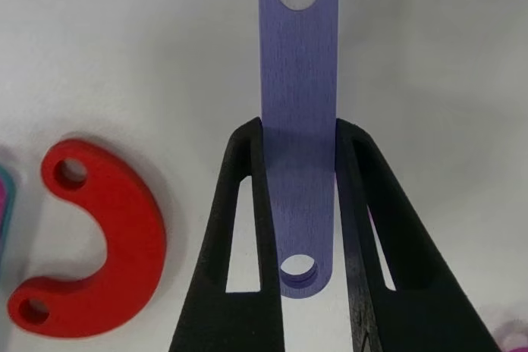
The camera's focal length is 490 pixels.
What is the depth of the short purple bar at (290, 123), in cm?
12.6
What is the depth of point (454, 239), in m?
0.16
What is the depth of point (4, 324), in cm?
16.9
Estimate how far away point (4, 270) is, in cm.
16.3
